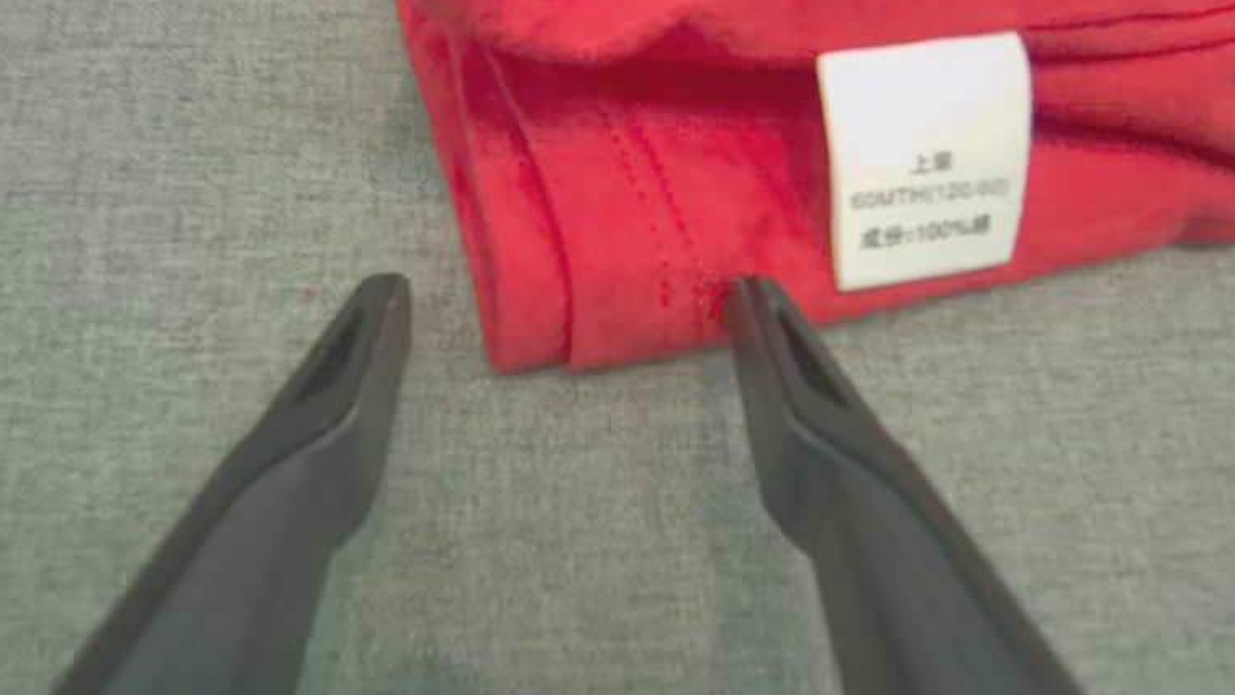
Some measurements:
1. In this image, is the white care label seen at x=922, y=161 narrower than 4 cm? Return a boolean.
True
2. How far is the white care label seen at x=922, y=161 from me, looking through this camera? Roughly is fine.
10 cm.
